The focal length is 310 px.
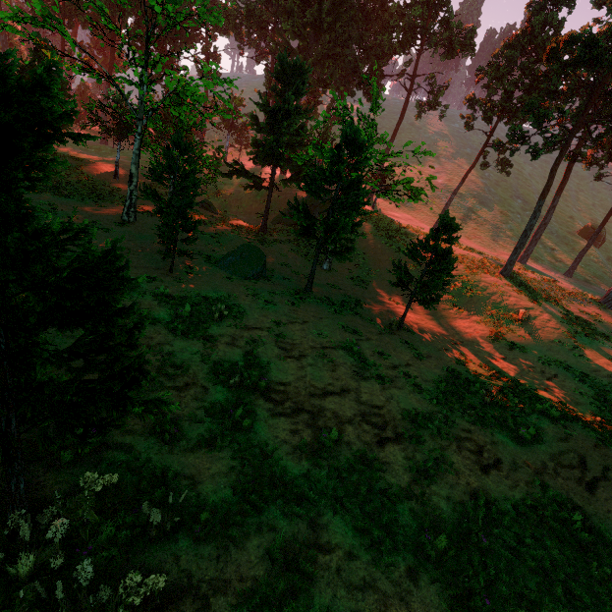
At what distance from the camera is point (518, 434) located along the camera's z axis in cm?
1040

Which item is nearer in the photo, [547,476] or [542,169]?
[547,476]

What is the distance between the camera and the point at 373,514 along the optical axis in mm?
6389

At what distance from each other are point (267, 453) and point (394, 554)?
10.1 feet

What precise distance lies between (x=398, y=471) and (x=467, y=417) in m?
4.35

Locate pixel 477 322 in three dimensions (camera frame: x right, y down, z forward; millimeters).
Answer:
(10929, 1055, 20017)

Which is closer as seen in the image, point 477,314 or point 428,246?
point 428,246

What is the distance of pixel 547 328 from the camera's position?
19096 mm

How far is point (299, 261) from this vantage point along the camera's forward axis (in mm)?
23349

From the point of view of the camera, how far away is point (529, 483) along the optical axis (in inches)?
341

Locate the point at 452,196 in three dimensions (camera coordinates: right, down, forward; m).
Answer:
(17.56, -13.12, 37.66)

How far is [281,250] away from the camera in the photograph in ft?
78.8

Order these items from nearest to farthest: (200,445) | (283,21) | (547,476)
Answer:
(200,445), (547,476), (283,21)

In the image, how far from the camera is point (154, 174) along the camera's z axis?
16.0m

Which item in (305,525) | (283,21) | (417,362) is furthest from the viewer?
(283,21)

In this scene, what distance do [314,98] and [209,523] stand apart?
5116cm

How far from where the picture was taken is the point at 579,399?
12.9 m

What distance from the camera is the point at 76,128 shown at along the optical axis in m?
48.4

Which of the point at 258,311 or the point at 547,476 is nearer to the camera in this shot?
the point at 547,476

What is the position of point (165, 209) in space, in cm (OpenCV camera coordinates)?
(-707, -484, 1575)

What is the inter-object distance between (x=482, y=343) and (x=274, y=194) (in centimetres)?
2625

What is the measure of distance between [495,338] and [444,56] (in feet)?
111

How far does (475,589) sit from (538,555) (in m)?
2.19
